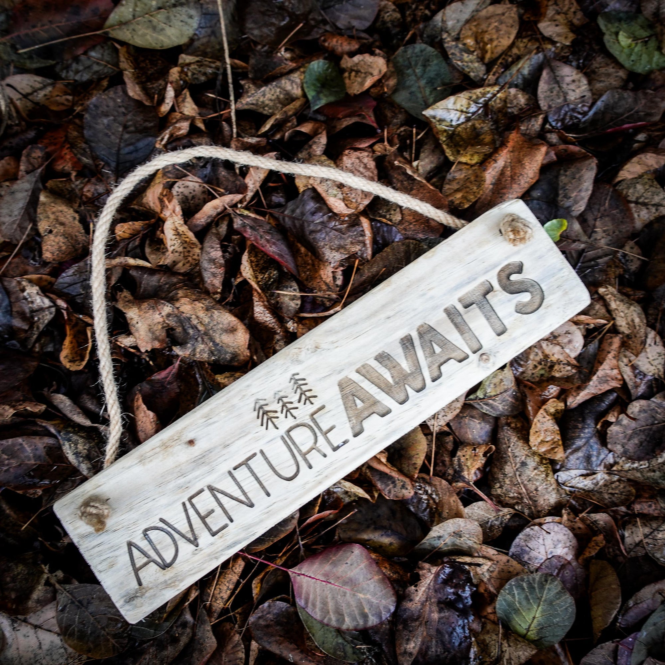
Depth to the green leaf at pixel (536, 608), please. Seen from the camera, the green leaf at pixel (536, 608) lies at a depth of 43.5 cm.
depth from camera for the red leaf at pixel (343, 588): The red leaf at pixel (343, 588) appears at a camera distance of 43.4 cm.
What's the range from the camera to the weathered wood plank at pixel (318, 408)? The photo places the weathered wood plank at pixel (318, 408) at a depth of 41.4 cm.
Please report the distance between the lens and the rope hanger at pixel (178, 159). The rope hanger at pixel (178, 159) appears at a camera distance of 42.4 cm.
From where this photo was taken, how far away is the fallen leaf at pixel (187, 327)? Along the camera's viewing axis, the fallen leaf at pixel (187, 327) is 43.5 cm out.
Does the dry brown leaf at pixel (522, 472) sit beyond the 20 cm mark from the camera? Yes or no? yes
